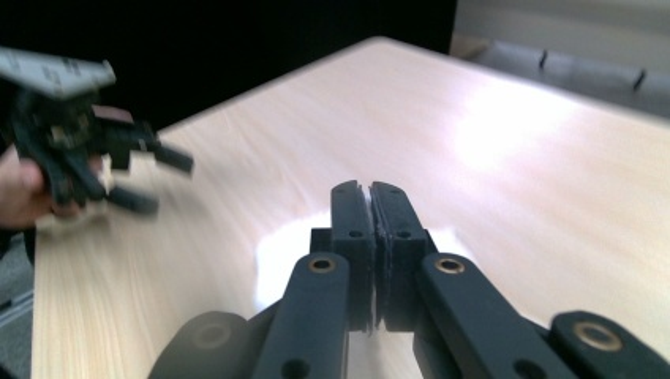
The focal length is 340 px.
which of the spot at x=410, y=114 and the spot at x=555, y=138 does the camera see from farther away The spot at x=410, y=114.
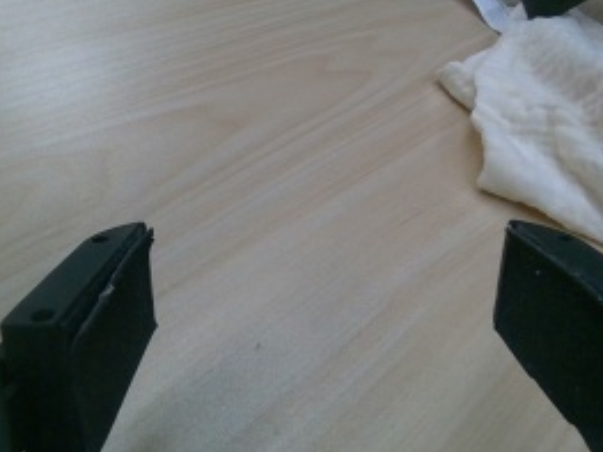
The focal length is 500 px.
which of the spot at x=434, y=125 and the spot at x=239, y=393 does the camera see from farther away The spot at x=434, y=125.
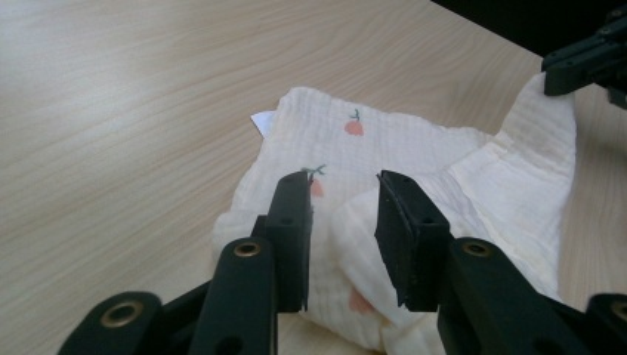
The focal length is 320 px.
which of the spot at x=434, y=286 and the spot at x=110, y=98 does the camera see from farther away The spot at x=110, y=98.
